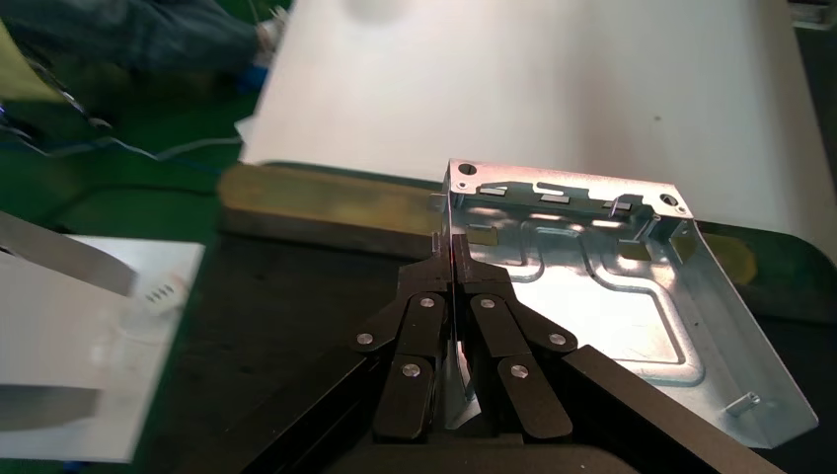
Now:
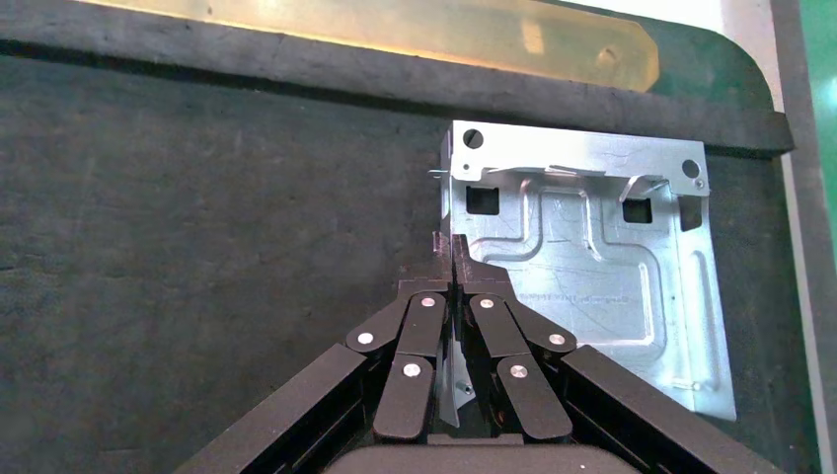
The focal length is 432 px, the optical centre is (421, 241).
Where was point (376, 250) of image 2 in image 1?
hidden
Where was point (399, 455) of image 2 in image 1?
on the gripper
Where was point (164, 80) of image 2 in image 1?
hidden
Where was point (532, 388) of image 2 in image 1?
on the gripper
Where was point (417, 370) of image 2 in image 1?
on the gripper
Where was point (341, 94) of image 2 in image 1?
hidden
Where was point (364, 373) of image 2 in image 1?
on the gripper
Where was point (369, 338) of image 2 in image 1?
on the gripper
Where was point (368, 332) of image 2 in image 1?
on the gripper
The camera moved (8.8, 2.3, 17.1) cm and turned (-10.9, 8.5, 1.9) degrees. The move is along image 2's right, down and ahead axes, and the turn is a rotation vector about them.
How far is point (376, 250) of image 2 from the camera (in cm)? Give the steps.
Match in image 1: hidden, so can't triangulate
Estimated depth ≈ 18.2 cm
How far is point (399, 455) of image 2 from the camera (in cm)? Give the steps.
Match in image 1: it moves with the camera, so can't triangulate
Estimated depth ≈ 6.4 cm
